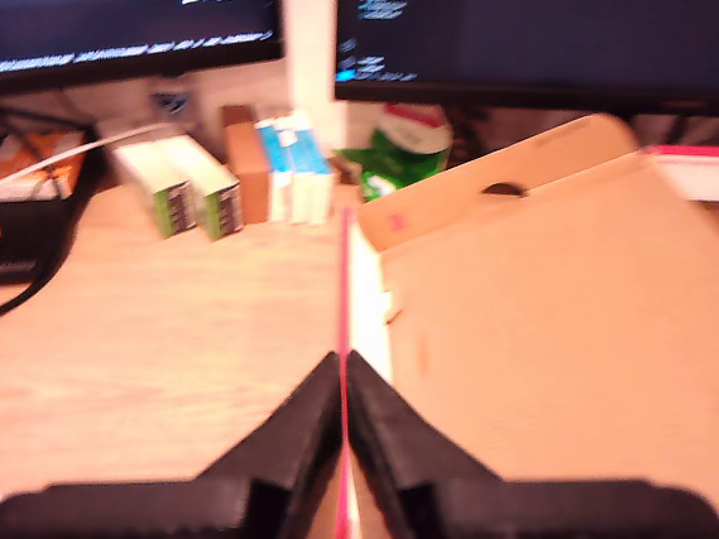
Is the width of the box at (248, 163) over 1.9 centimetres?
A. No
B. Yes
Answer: B. Yes
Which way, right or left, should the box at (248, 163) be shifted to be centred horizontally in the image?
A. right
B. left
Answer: A. right
